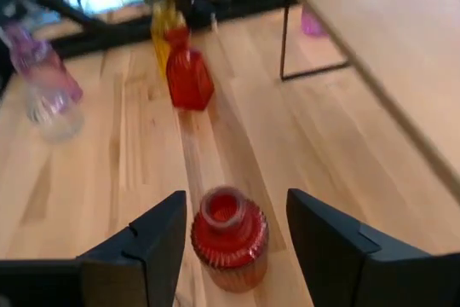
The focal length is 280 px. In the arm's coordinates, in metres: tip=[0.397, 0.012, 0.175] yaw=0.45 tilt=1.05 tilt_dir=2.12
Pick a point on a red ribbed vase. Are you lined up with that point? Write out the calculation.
Red ribbed vase: pixel (227, 232)
Spot straight below the gripper: (255, 300)
Offset right in the picture ≈ -0.012 m
Offset up in the picture ≈ 0.018 m
Picture right, in the arm's axes = (cos(yaw), sin(yaw)) = (cos(0.45), sin(0.45)) = (0.900, 0.435)
Picture up, in the arm's axes = (-sin(yaw), cos(yaw)) = (-0.435, 0.900)
Move = offset right × picture right + offset up × picture up = -0.012 × (0.900, 0.435) + 0.018 × (-0.435, 0.900) = (-0.019, 0.011) m
New position = tip + move = (0.397, 0.012) + (-0.019, 0.011) = (0.378, 0.023) m
Length of the move = √((-0.019)² + 0.011²) = 0.022 m
Lined up (within 0.02 m)? 0.022 ≥ 0.02, so no
